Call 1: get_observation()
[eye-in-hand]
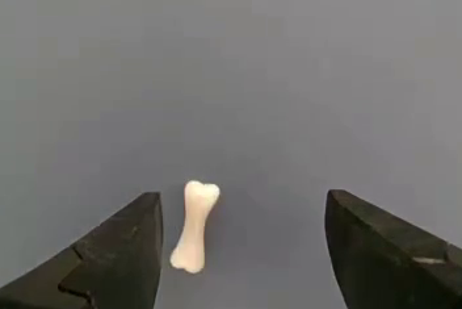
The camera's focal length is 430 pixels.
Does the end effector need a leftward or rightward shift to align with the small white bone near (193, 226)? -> left
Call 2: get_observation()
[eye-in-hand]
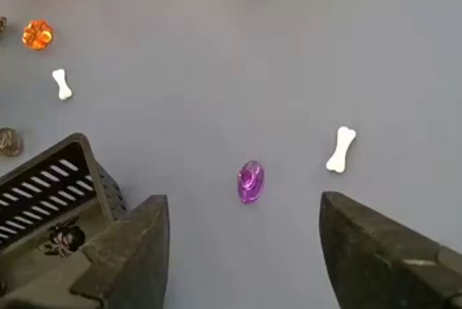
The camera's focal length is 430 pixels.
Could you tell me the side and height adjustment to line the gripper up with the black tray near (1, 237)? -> left: 14.1 centimetres and down: 9.7 centimetres
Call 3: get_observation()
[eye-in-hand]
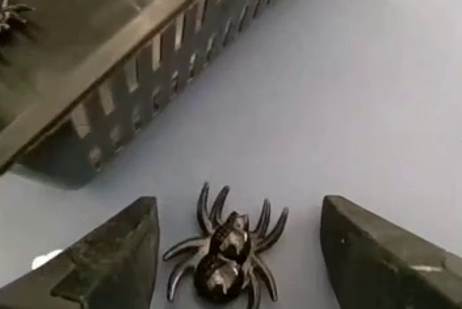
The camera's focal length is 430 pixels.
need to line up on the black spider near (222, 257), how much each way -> left: 0.5 centimetres and down: 0.5 centimetres
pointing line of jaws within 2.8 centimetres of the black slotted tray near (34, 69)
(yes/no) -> no
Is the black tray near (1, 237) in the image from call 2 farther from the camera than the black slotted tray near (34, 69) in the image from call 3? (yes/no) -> yes
